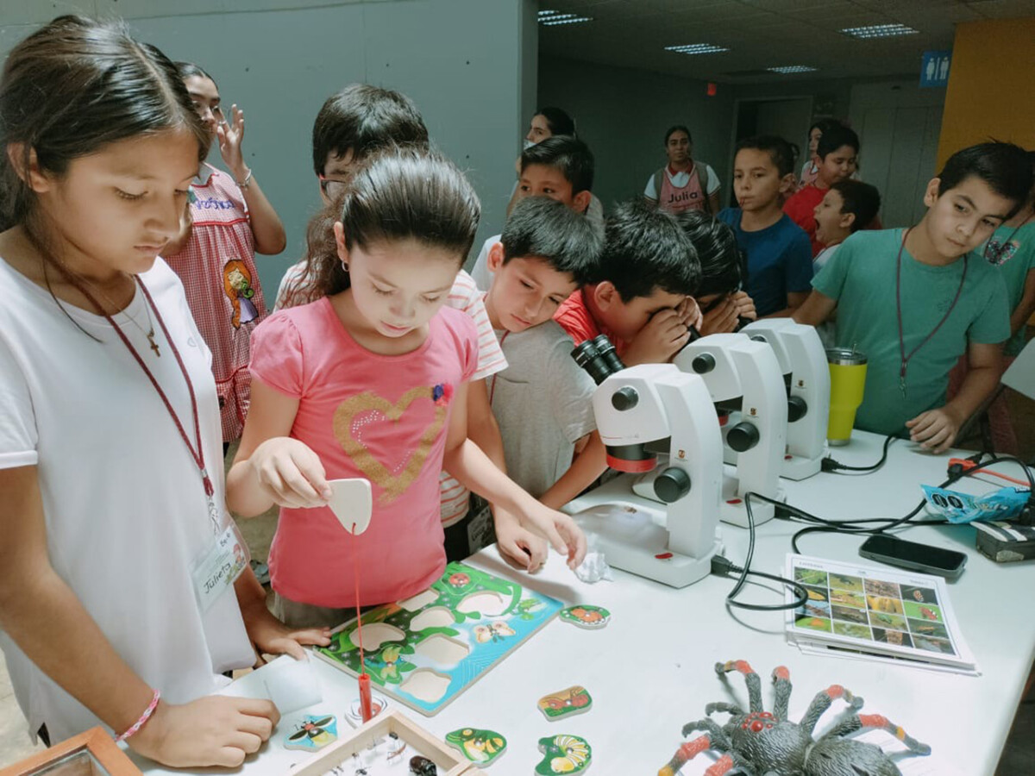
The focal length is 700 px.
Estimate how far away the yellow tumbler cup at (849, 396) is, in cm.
195.2
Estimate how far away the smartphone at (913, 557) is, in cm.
138.2
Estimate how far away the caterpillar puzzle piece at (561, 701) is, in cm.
95.3
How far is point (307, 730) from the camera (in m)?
0.891
